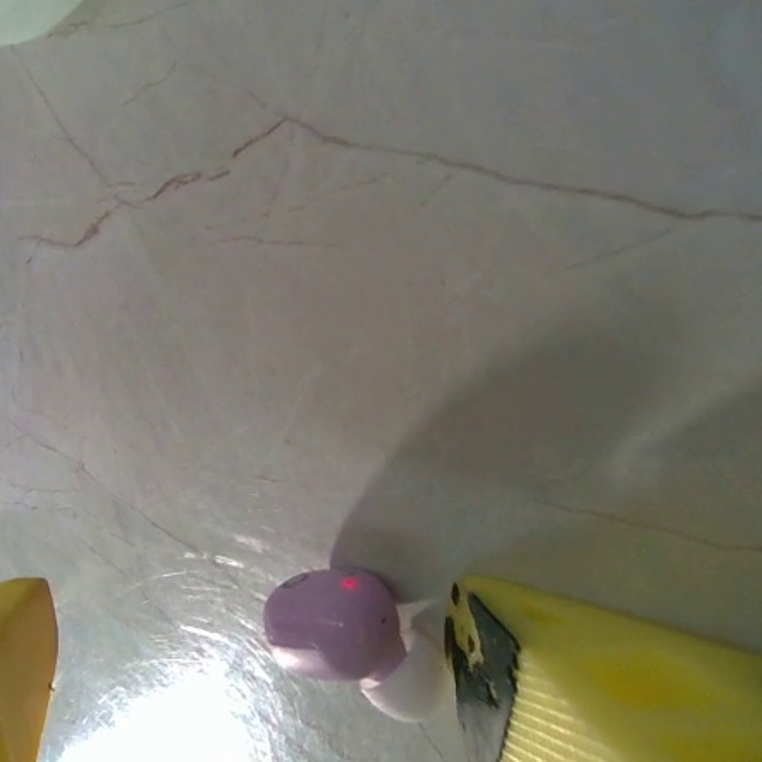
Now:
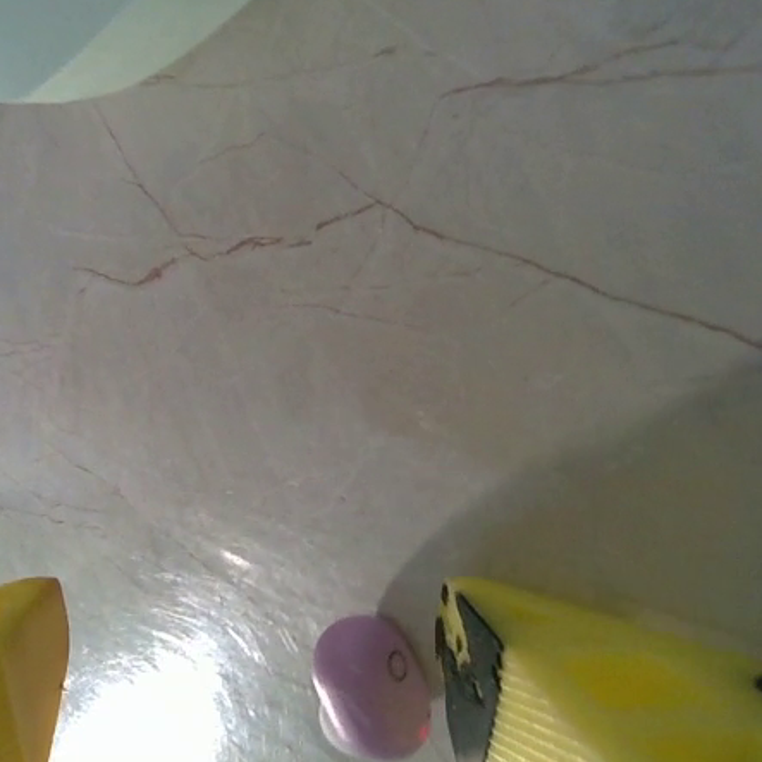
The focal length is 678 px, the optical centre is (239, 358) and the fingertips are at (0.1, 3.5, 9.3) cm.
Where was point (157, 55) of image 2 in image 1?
out of view
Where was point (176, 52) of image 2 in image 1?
out of view
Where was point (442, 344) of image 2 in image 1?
[361, 260]
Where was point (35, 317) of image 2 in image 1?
out of view
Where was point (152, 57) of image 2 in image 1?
out of view
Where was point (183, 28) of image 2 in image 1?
out of view
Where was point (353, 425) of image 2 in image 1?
[287, 362]
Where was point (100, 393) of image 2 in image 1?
[56, 365]
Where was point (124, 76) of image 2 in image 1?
[28, 14]
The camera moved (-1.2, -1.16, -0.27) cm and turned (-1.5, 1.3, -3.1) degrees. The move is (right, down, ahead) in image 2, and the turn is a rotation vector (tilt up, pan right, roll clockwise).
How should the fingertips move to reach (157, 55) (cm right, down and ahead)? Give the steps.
In image 1: out of view, so can't triangulate
Depth by eye ≈ 8.6 cm
Right of the camera = (x - centre x) · depth / focal length = (157 - 239) · 8.6 / 678 = -1.0 cm
Down from the camera = (y - centre y) · depth / focal length = (55 - 358) · 8.6 / 678 = -3.8 cm
Offset = (right, down, depth) - fingertips = (-1.0, -3.8, 8.6) - (0.1, 3.5, 9.3) = (-1.1, -7.3, -0.7) cm
Between the fingers? no
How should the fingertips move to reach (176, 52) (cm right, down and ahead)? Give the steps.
In image 1: out of view, so can't triangulate
Depth by eye ≈ 8.9 cm
Right of the camera = (x - centre x) · depth / focal length = (176 - 239) · 8.9 / 678 = -0.8 cm
Down from the camera = (y - centre y) · depth / focal length = (52 - 358) · 8.9 / 678 = -4.0 cm
Offset = (right, down, depth) - fingertips = (-0.8, -4.0, 8.9) - (0.1, 3.5, 9.3) = (-0.9, -7.5, -0.4) cm
Between the fingers? no
